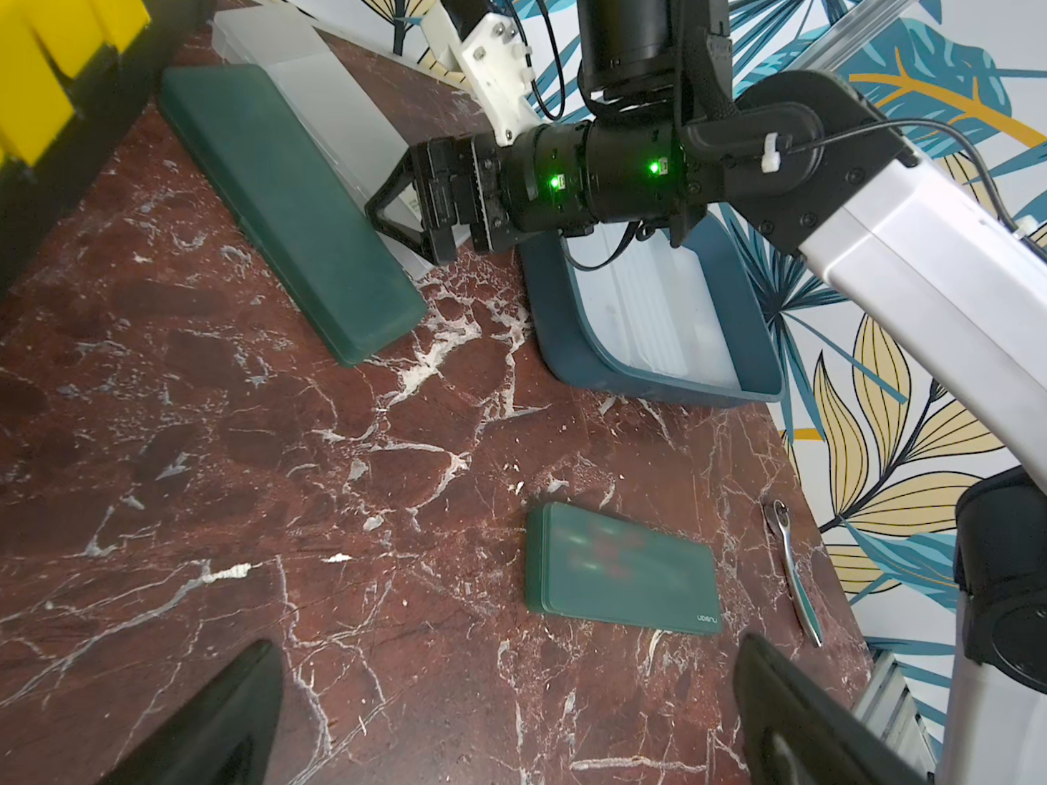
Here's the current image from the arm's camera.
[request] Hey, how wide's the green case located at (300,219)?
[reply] ~2.9 in.
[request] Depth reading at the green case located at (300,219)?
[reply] ~12.1 in.
